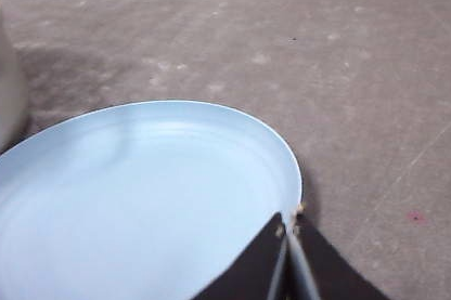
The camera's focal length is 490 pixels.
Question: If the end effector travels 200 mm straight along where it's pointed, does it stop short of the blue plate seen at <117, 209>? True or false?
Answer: False

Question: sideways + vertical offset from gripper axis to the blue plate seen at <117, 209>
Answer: Move 107 mm to the left and 85 mm down.

